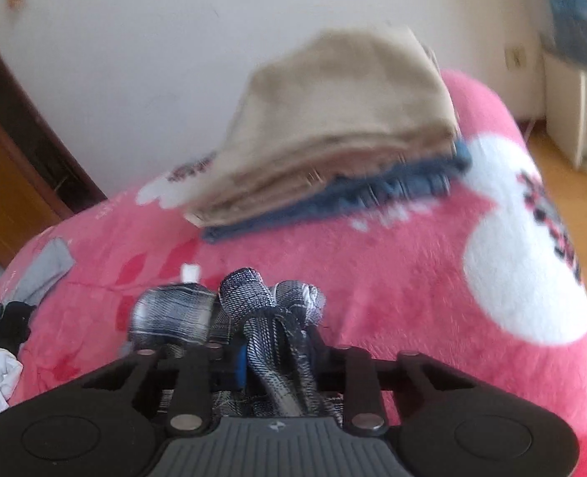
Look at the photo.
Is pixel (37, 247) out past 10 in from the camera? Answer in JSON.
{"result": true}
Camera-to-pixel (317, 204) range in inches? Answer in JSON.
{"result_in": 8.9}
Tell me the distance from the viewpoint to pixel (430, 185). (in inches) Answer in JSON.
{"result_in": 7.7}
I'm wondering how far pixel (223, 270) is from pixel (131, 56). (in inches) Answer in JSON.
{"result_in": 50.0}
